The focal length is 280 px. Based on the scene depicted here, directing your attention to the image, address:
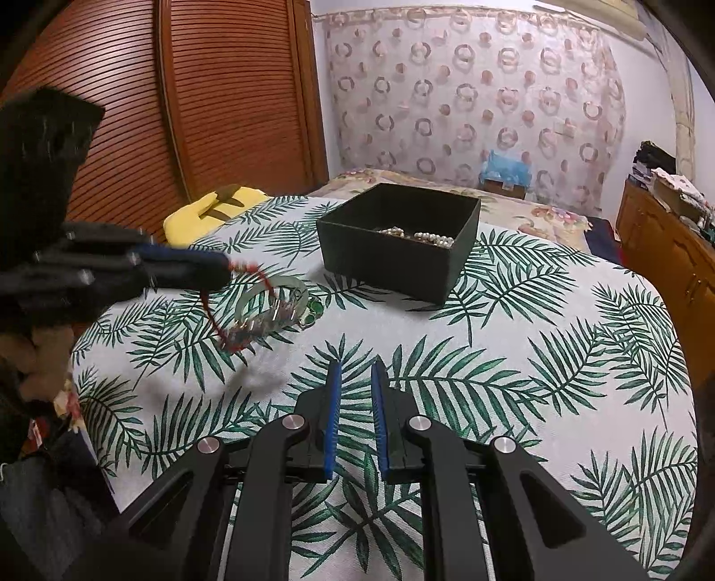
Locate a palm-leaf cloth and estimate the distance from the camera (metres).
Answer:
(514, 335), 0.192 metres

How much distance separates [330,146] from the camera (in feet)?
6.914

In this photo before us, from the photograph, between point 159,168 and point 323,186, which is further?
point 323,186

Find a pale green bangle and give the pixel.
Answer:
(268,291)

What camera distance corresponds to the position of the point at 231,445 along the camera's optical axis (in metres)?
0.069

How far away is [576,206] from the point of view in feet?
4.723

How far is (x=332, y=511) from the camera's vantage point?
0.115 m

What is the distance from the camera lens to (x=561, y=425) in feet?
0.422

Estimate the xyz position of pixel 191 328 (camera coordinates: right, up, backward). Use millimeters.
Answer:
(-160, -26, -234)

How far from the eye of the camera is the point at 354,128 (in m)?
1.965

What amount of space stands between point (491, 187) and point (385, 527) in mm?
1944

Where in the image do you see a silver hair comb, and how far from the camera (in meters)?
(264,324), 0.163 meters

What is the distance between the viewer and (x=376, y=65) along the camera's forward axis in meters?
1.524

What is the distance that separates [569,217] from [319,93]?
6.686 feet

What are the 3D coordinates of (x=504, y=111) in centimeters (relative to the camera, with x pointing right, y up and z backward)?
(104.4, 133.5, -137.9)

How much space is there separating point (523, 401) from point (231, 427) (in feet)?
0.639

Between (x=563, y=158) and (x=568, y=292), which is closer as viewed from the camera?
(x=568, y=292)

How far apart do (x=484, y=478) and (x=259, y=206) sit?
1.708ft

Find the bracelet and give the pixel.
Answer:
[215, 313]

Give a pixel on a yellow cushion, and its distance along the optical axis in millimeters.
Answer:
(215,210), 681 millimeters

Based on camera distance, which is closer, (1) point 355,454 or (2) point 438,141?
(1) point 355,454

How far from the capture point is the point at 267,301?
255 millimetres
